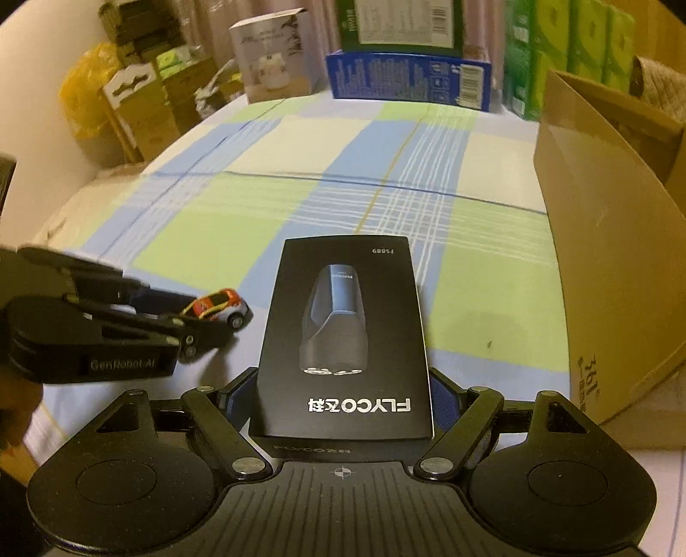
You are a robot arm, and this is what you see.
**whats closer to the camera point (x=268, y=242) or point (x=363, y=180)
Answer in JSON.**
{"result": "point (x=268, y=242)"}

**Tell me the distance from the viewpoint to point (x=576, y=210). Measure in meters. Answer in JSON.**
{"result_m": 0.183}

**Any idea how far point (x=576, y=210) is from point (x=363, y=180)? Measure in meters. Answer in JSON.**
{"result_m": 0.215}

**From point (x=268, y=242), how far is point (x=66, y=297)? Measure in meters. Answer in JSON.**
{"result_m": 0.184}

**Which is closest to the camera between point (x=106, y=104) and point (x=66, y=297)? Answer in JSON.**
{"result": "point (x=66, y=297)"}

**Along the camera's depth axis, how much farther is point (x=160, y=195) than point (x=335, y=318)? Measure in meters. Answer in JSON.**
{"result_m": 0.235}

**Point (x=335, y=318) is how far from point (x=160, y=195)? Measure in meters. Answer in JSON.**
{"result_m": 0.371}

